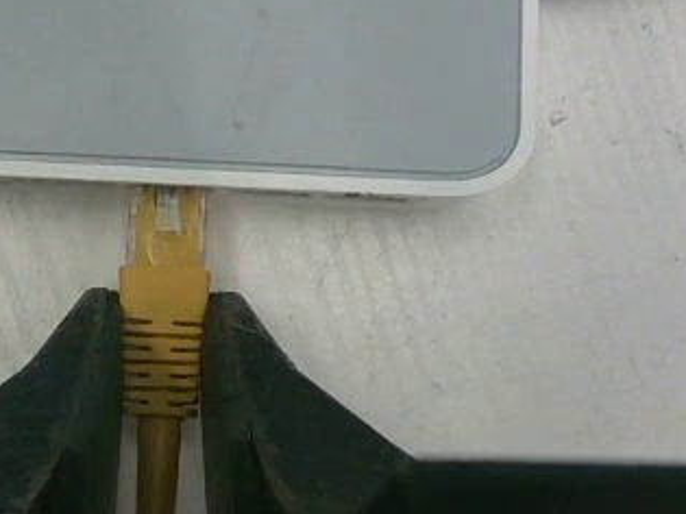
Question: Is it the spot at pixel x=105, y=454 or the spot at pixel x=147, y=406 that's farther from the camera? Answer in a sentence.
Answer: Of the spot at pixel x=105, y=454 and the spot at pixel x=147, y=406, the camera is farther from the spot at pixel x=147, y=406.

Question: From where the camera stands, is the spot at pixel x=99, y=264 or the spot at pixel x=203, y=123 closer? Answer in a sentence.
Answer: Of the two, the spot at pixel x=99, y=264 and the spot at pixel x=203, y=123, the one nearest the camera is the spot at pixel x=203, y=123.

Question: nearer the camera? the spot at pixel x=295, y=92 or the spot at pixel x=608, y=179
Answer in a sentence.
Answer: Of the two, the spot at pixel x=295, y=92 and the spot at pixel x=608, y=179, the one nearest the camera is the spot at pixel x=295, y=92.

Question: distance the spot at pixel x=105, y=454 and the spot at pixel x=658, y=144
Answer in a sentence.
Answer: The direct distance between the spot at pixel x=105, y=454 and the spot at pixel x=658, y=144 works out to 105 mm.

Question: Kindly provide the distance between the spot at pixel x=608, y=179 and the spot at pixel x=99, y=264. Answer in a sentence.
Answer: From the spot at pixel x=608, y=179 to the spot at pixel x=99, y=264 it is 83 mm.

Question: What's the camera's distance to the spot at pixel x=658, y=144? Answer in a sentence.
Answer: The picture puts the spot at pixel x=658, y=144 at a depth of 163 mm.

